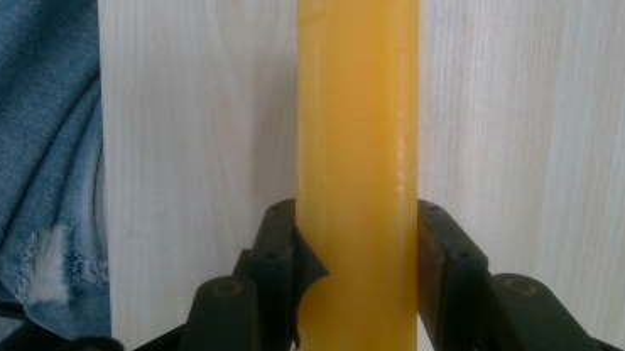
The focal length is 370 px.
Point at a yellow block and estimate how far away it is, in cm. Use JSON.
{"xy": [357, 118], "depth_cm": 8.4}
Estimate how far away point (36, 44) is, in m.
0.158
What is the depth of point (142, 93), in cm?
15.1
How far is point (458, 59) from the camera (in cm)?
15.3
